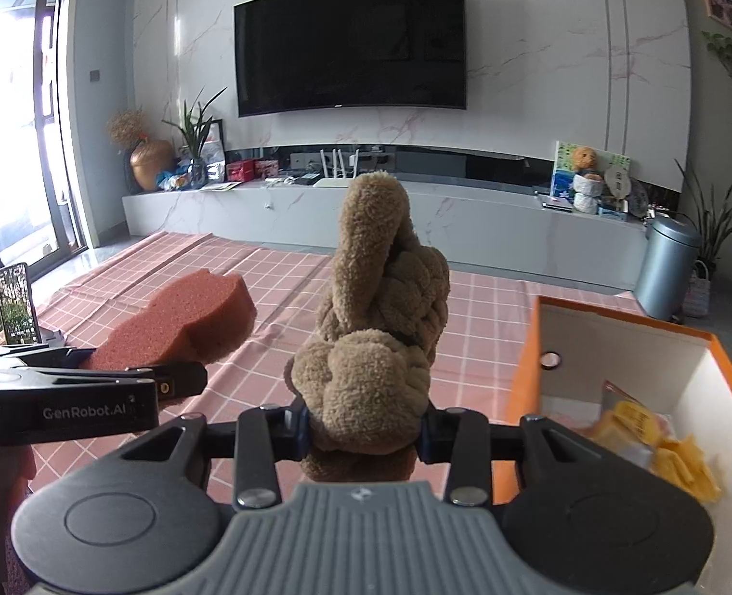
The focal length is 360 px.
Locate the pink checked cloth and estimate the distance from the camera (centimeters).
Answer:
[476,330], 45.1 centimeters

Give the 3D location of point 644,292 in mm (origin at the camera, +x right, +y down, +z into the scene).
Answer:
(1184, -32, 1202)

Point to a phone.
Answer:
(16, 304)

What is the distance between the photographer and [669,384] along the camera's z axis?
0.891 ft

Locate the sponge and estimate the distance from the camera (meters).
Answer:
(177, 321), 0.180 meters

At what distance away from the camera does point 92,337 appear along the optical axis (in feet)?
1.469

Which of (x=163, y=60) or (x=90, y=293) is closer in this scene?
(x=90, y=293)

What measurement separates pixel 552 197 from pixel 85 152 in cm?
296.1

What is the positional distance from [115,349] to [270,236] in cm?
172.2

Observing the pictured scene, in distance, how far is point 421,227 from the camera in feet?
5.138

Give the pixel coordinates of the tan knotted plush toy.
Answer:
(375, 330)

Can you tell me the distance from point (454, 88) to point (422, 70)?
16.9cm

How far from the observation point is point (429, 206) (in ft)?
4.955

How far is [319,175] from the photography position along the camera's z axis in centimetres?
177.5

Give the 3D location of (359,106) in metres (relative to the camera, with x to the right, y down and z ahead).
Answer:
(-0.029, -0.950, 1.620)

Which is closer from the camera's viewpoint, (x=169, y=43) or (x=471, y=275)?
(x=471, y=275)

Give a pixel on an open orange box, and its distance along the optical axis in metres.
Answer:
[630, 321], 0.269 metres

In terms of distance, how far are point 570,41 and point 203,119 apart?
2.085 metres

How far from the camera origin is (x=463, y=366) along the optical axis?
39.2cm

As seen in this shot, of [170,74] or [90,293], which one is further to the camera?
[170,74]

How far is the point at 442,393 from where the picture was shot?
0.357 metres

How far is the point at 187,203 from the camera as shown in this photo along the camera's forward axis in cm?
191.0
